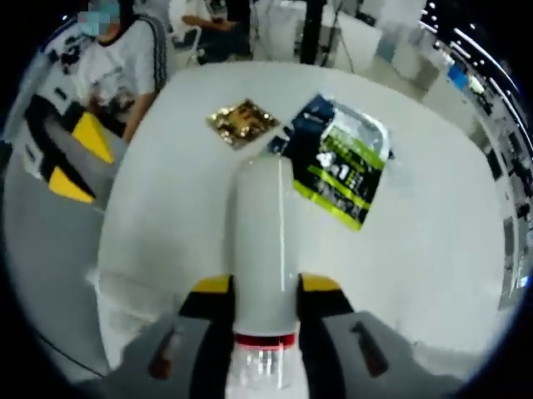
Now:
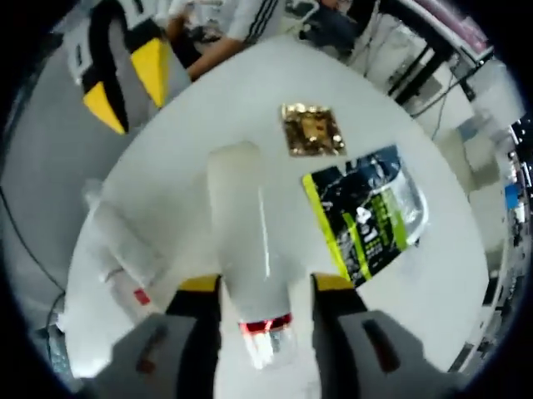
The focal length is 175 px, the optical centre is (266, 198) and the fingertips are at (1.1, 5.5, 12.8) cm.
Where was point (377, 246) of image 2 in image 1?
[356, 177]
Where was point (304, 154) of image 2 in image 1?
[244, 143]
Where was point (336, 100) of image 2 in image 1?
[248, 90]
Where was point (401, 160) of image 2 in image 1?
[332, 101]
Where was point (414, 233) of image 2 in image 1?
[382, 149]
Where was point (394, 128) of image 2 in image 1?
[312, 82]
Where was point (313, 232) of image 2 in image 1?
[293, 198]
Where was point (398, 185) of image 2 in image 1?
[341, 121]
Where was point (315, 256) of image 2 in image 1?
[302, 218]
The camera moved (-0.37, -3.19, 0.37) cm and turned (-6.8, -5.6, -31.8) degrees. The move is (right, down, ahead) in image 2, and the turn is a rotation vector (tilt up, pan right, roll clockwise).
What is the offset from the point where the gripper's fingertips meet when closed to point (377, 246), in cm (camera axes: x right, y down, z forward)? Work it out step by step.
Match in image 1: (356, 177)
Lens distortion: too large to triangulate
Estimated depth ≈ 14.2 cm
Right of the camera ≈ 10.9 cm
Down from the camera ≈ 4.8 cm
Offset = (right, down, depth) - fingertips = (10.9, 4.8, 14.2) - (1.1, 5.5, 12.8) = (9.8, -0.7, 1.4) cm
If I closed now, would that point be between the fingertips? no
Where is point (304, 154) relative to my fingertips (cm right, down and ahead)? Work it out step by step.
Match in image 1: (244, 143)
Lens distortion: small
Without the rotation = (244, 143) rotated by (6.8, 5.6, 31.8) degrees = (299, 121)
Disparity in y = 121 - 154 = -33 px
Pixels from centre = 121 - 198 = -77 px
Depth = (focal length * move down - pixels from centre * move ahead) / disparity = (175 * (-3.19) - (-77) * 0.37) / (-33) = (-558.25 - (-28.49)) / (-33) = -529.76 / (-33) = 16.1 cm
Right of the camera ≈ 3.6 cm
Down from the camera ≈ -4.2 cm
Offset = (right, down, depth) - fingertips = (3.6, -4.2, 16.1) - (1.1, 5.5, 12.8) = (2.5, -9.7, 3.3) cm
If I closed now, would that point be between the fingertips? no
